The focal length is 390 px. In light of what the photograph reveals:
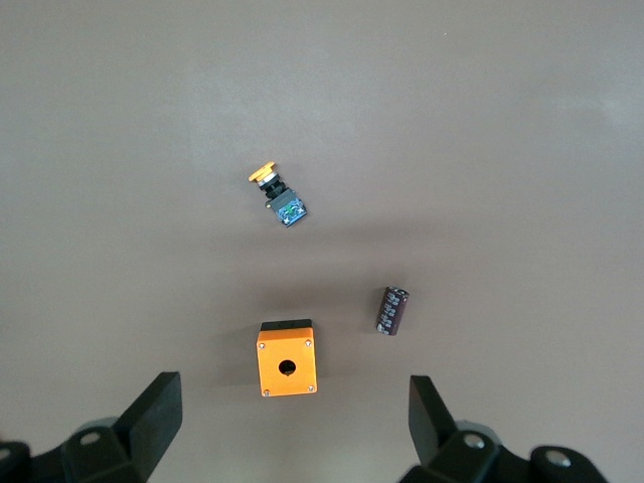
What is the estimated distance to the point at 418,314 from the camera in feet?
1.837

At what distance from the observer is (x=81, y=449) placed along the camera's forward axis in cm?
10.1

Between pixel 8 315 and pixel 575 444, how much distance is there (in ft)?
2.846

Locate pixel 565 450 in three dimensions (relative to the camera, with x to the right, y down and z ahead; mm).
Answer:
(61, 53, 98)

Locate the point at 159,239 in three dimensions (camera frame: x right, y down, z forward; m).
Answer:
(-0.220, -0.004, 0.517)

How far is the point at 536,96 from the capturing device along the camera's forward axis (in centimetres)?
50.9

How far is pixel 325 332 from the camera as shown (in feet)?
1.826

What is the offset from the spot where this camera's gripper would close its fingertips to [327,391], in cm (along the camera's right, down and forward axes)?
(1.5, 16.1, 41.2)

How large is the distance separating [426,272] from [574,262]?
21.9cm

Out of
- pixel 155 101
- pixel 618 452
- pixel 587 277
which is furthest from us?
pixel 618 452

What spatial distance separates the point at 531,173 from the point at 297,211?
324 mm

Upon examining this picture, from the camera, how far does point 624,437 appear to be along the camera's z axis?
0.623 meters

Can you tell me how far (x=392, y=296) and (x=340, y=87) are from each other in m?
0.283

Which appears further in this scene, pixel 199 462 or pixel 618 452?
pixel 618 452

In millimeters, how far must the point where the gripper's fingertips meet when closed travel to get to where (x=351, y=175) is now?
385

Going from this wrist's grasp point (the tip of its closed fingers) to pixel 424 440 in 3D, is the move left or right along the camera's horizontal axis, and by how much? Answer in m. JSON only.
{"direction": "right", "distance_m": 0.044}

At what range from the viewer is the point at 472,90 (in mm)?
503

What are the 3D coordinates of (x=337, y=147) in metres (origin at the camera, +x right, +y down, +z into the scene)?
(0.017, -0.124, 0.507)

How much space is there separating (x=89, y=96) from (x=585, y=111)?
0.641 meters

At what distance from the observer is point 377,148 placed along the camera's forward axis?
51.0 cm

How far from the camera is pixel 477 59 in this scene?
495 millimetres

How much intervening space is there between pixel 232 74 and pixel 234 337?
13.77 inches

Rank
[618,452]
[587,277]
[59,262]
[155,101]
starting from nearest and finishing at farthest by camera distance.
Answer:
[155,101]
[59,262]
[587,277]
[618,452]

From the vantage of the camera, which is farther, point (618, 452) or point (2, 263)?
point (618, 452)

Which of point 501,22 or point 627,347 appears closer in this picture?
point 501,22

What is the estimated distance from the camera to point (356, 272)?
54.2cm

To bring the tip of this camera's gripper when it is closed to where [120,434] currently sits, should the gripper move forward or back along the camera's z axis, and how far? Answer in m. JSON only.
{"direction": "back", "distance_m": 0.050}
